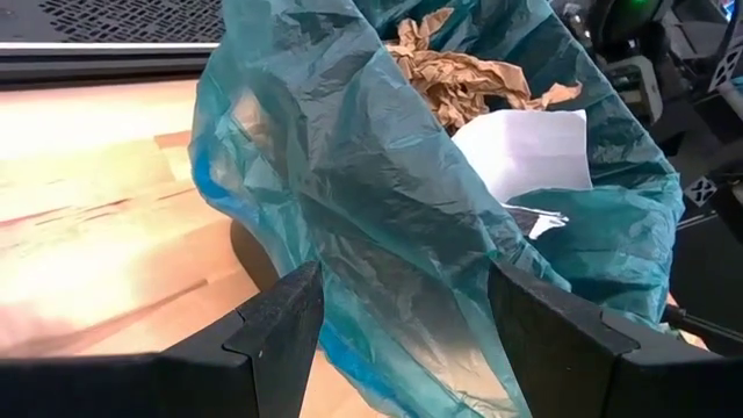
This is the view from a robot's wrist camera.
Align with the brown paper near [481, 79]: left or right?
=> Right
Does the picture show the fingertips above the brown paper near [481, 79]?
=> No
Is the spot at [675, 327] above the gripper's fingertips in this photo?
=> No
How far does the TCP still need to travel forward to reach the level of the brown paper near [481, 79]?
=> 5.6 inches
